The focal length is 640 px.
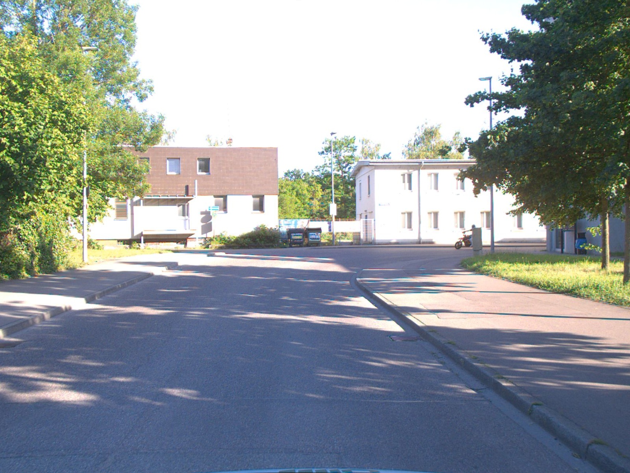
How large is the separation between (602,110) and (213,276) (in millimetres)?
12544

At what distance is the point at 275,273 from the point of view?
21629 millimetres

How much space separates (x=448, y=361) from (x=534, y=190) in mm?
7222

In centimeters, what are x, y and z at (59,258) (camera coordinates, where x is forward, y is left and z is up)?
(2287, 929, -76)

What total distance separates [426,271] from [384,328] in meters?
10.2

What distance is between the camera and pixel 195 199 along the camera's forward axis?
49466 millimetres

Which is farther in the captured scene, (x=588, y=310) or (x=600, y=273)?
(x=600, y=273)

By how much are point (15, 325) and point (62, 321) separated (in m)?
1.12

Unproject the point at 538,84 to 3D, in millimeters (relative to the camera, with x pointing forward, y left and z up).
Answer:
(12853, -4477, 2897)

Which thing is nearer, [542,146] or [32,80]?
[542,146]

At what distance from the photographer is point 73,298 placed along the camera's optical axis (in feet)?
44.6

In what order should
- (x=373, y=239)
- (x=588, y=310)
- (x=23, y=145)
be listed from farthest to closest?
(x=373, y=239) → (x=23, y=145) → (x=588, y=310)

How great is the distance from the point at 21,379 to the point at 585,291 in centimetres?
1076

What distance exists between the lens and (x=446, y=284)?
15816mm

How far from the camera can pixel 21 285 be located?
16542mm

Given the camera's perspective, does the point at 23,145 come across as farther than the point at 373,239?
No

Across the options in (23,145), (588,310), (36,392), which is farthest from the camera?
(23,145)

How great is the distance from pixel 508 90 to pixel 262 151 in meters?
38.0

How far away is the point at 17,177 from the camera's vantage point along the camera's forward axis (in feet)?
58.6

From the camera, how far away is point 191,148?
1942 inches

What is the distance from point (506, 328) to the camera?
30.3 ft

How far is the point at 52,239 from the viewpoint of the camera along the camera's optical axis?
881 inches

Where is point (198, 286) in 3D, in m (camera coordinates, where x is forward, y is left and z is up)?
(17.20, 3.18, -1.30)
